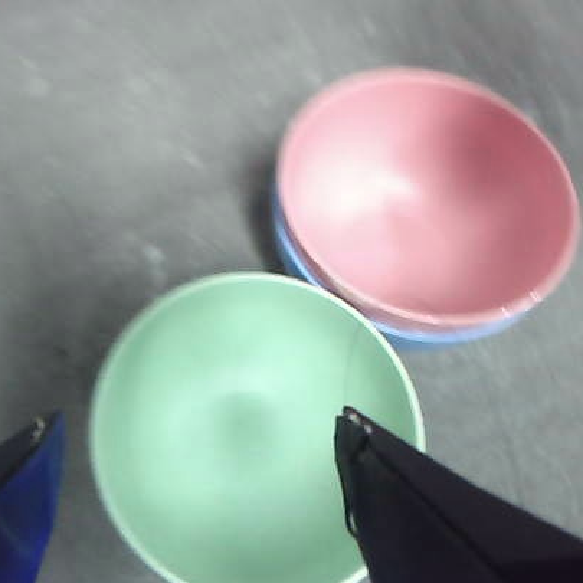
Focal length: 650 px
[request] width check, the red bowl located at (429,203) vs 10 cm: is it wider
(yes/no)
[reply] yes
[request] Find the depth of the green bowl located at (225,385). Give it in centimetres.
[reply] 37.0 cm
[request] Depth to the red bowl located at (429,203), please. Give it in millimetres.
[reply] 421 mm
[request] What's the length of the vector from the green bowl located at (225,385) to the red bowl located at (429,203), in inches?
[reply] 7.1 in
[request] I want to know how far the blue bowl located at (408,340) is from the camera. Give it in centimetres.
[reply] 33.3 cm
